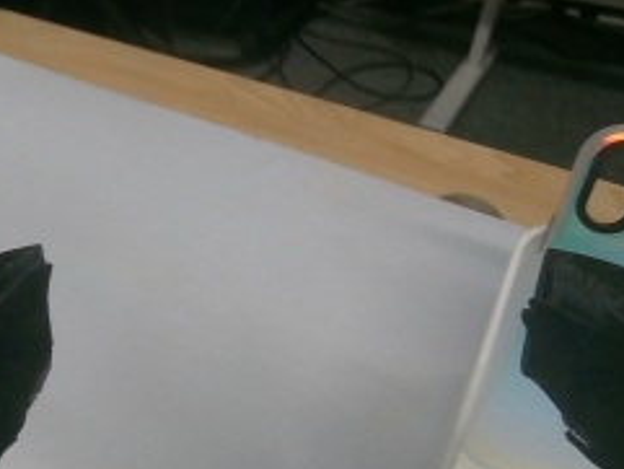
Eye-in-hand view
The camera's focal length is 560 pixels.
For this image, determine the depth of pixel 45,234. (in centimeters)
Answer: 33.1 centimeters
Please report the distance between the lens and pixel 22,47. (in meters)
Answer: 0.520 meters
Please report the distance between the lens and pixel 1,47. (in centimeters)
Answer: 51.7 centimeters
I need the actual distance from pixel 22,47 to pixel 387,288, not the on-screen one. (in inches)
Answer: 17.2 inches
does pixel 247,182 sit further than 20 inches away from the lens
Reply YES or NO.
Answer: NO
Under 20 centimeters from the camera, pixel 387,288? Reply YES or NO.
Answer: NO
